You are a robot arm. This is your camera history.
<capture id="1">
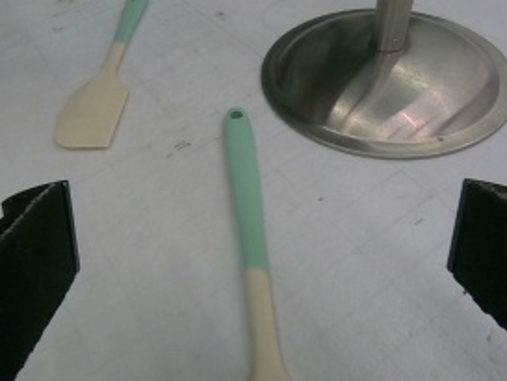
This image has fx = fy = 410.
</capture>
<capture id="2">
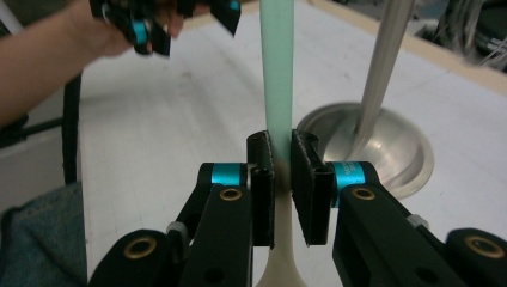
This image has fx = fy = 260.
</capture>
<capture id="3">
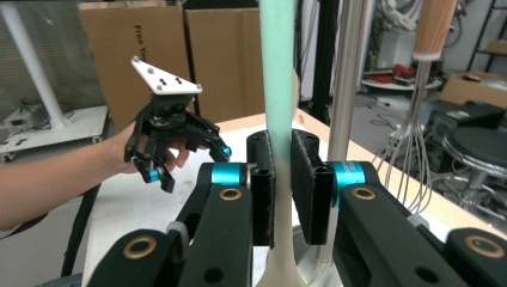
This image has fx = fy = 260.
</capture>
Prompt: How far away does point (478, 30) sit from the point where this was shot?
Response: 276.0 centimetres

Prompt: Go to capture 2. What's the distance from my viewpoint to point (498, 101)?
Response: 32.5 centimetres

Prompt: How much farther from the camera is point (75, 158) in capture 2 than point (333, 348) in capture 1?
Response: 28.9 centimetres

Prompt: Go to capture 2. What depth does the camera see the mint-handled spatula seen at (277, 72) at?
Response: 9.0 centimetres

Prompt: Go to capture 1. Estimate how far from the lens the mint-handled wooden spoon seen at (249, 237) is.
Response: 18.2 centimetres

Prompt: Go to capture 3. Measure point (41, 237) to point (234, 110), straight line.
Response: 154.3 centimetres

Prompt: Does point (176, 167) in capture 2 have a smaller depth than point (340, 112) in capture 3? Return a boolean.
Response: False

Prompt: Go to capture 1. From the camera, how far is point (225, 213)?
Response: 19.7 centimetres

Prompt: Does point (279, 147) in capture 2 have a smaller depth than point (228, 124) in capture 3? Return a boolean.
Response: True

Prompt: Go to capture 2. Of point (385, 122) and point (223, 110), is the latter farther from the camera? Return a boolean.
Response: True

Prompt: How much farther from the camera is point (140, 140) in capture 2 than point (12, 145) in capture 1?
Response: 9.4 centimetres

